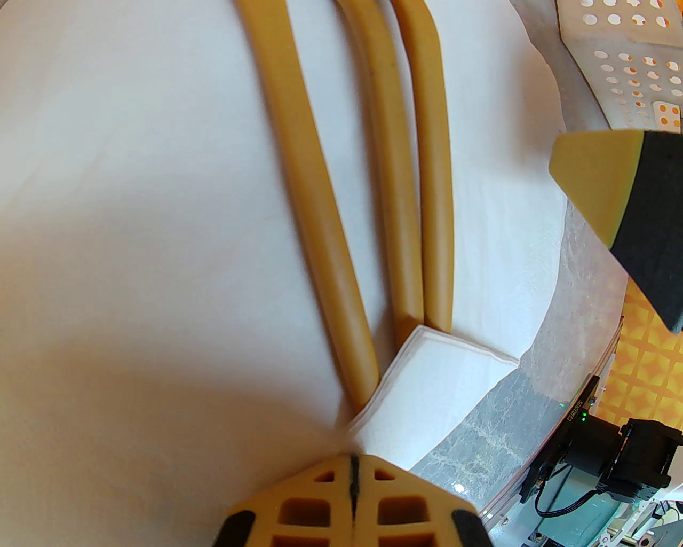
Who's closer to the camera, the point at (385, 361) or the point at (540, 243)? the point at (385, 361)
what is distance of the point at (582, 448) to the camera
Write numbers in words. two hundred seventy-eight millimetres
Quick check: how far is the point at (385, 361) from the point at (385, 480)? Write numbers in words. thirty millimetres
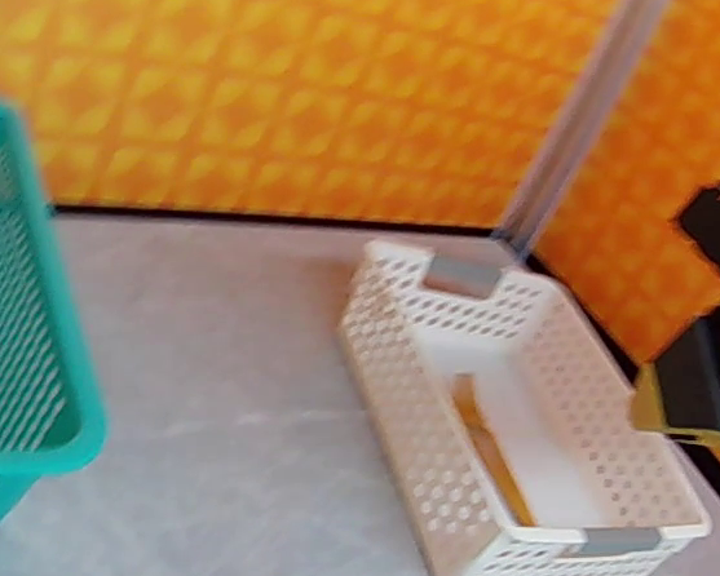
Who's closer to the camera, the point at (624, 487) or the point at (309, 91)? the point at (624, 487)
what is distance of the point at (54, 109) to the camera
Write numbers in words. six hundred fifty-one millimetres
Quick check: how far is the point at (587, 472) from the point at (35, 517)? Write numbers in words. four hundred fifty-two millimetres
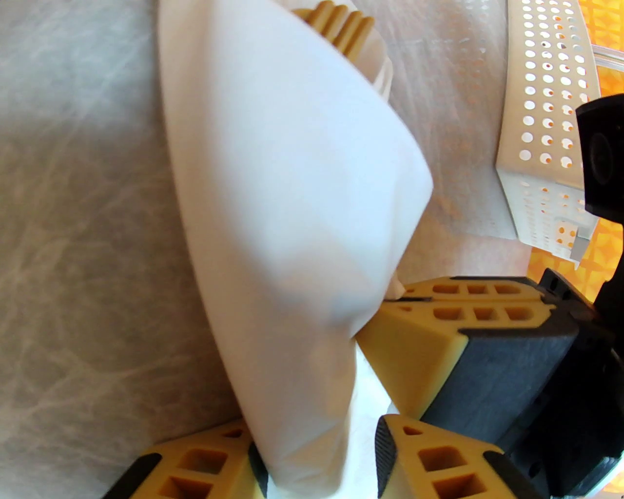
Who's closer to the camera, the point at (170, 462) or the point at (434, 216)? the point at (170, 462)
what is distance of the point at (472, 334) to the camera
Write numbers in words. seventy-six millimetres
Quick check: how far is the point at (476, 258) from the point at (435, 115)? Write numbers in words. one hundred twenty millimetres
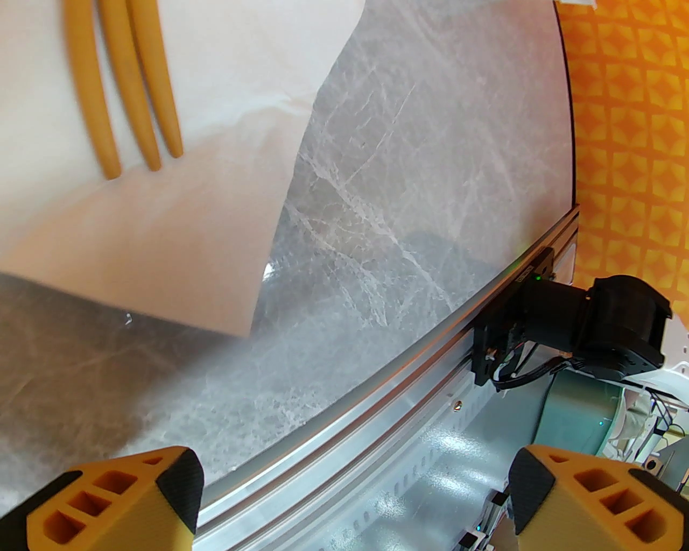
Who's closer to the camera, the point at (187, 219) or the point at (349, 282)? the point at (187, 219)
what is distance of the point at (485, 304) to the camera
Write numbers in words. two hundred sixty-eight millimetres
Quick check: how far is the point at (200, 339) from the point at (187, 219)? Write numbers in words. forty millimetres
